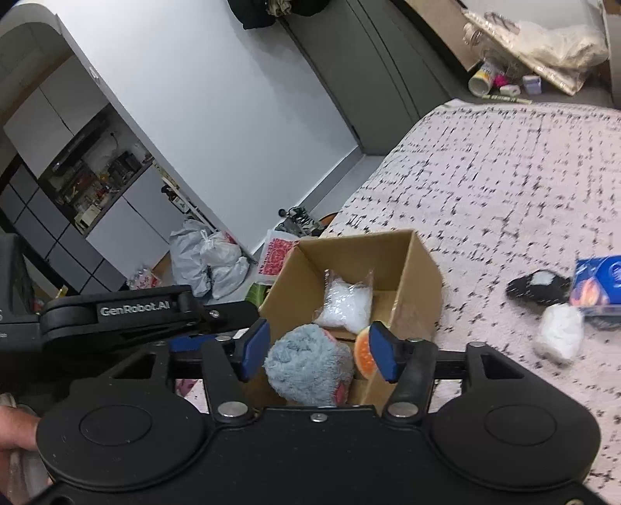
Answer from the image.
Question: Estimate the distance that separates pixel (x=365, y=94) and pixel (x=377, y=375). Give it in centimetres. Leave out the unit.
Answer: 146.4

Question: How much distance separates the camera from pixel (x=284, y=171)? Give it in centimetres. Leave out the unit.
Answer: 143.6

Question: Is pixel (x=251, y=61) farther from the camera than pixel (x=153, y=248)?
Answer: no

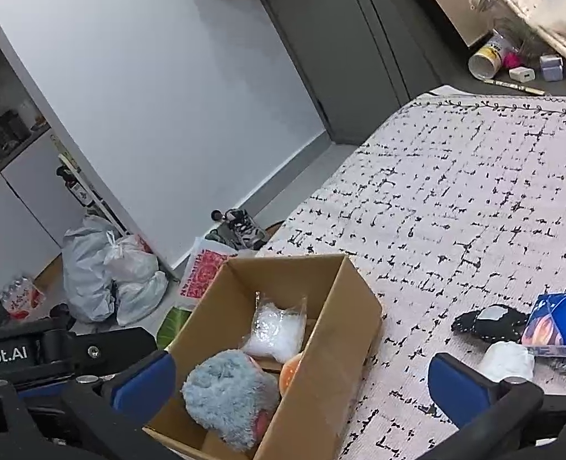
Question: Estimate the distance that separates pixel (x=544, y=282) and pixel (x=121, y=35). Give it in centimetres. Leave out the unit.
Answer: 139.1

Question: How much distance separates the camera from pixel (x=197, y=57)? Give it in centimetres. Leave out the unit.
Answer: 141.1

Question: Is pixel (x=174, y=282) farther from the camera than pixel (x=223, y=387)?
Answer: yes

